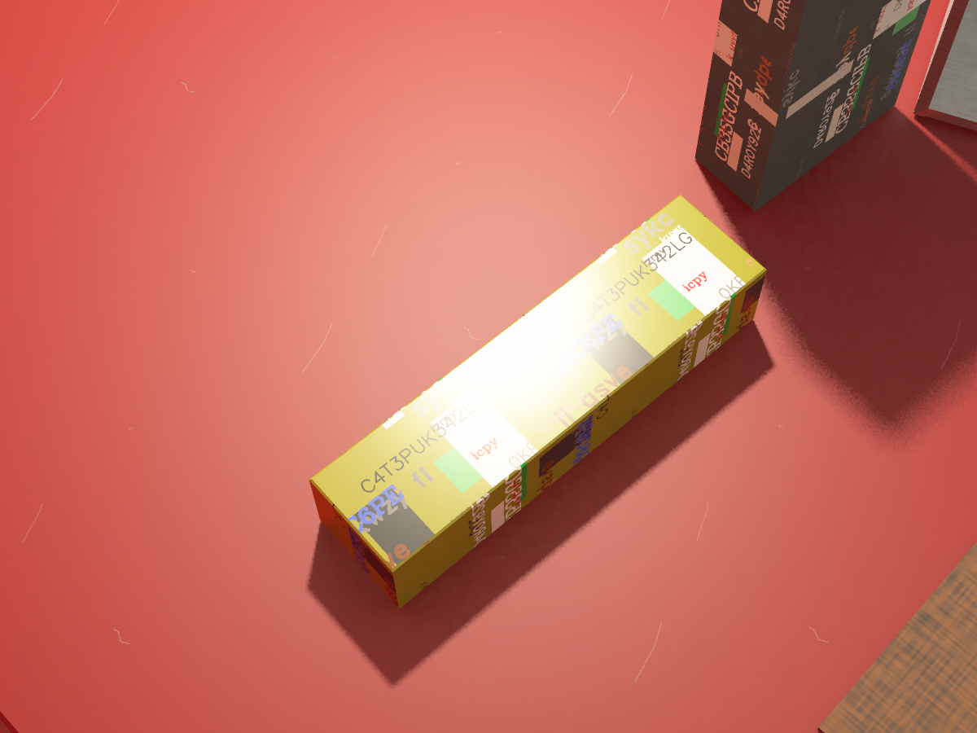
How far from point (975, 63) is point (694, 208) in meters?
0.17

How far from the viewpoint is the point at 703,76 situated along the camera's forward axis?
697mm

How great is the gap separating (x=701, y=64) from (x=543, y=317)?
0.580ft

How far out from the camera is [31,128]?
68.8cm

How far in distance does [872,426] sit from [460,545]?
6.77 inches

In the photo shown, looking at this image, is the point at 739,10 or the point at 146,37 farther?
the point at 146,37

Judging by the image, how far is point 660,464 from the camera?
1.985 ft

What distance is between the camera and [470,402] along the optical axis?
0.57 metres

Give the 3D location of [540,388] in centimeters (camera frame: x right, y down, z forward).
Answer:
(1.9, 0.8, 57.8)

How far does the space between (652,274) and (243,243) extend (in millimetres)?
178

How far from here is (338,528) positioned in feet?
1.89

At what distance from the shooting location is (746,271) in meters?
0.60

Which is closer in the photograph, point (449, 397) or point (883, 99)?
point (449, 397)

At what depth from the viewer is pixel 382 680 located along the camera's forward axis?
565 mm

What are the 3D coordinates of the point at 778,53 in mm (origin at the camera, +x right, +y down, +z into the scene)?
(109, -117, 578)

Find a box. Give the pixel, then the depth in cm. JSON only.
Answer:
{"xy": [536, 399], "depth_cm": 57.6}

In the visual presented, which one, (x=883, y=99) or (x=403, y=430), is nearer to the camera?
(x=403, y=430)

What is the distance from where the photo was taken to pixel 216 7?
2.365 ft
